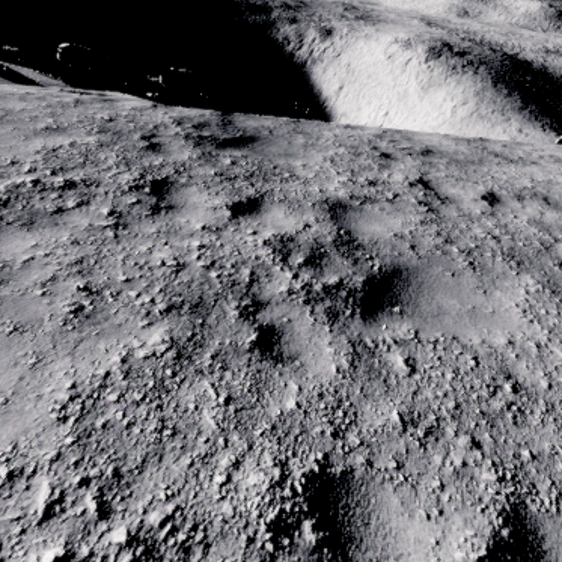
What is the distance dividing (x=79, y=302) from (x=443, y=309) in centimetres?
320

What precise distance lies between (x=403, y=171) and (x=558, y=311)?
3.71 m

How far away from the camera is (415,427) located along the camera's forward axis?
10.9 ft

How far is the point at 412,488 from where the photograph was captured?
292 centimetres

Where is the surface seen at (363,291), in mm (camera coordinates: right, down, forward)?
(792, 85, 4577)

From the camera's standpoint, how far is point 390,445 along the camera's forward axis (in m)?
3.16

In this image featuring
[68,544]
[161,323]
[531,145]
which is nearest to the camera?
[68,544]

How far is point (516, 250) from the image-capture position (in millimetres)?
5951

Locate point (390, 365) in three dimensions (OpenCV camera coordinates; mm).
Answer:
(860, 642, 3788)

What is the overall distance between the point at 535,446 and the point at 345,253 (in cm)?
249

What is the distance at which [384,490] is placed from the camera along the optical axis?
2.89 meters

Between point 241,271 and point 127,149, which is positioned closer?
point 241,271

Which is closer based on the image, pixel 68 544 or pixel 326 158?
pixel 68 544

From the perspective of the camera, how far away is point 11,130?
247 inches

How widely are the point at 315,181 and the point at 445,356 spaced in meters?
3.50

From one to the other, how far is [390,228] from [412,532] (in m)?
3.78

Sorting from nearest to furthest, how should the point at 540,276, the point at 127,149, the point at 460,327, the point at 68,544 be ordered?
the point at 68,544 < the point at 460,327 < the point at 540,276 < the point at 127,149

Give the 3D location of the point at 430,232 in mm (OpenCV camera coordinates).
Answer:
(1861, -617, 5938)

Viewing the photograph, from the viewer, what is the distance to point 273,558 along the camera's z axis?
247cm

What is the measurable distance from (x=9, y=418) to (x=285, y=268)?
259 centimetres

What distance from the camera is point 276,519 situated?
263 cm

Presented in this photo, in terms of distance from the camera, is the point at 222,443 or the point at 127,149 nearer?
the point at 222,443

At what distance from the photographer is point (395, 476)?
9.75ft
